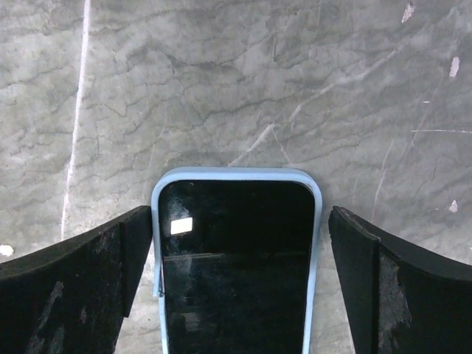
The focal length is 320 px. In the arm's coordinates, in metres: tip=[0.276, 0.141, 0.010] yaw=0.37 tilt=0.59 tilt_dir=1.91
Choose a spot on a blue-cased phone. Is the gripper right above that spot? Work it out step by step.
Blue-cased phone: at (237, 265)
Spot straight below the gripper: (240, 215)
Error right in the picture ≈ -0.002 m
Error up in the picture ≈ -0.027 m
Picture right, in the arm's axes = (cos(yaw), sin(yaw)) = (cos(0.37), sin(0.37)) = (0.932, 0.362)
Picture up, in the arm's axes = (-sin(yaw), cos(yaw)) = (-0.362, 0.932)
Move = error right * picture right + error up * picture up = -0.002 * (0.932, 0.362) + (-0.027) * (-0.362, 0.932) = (0.008, -0.026) m
Target = tip + move = (0.276, 0.141) + (0.008, -0.026) = (0.284, 0.115) m
Distance to move = sqrt(0.008^2 + (-0.026)^2) = 0.027 m
Lined up (within 0.02 m)? 0.027 >= 0.02, so no
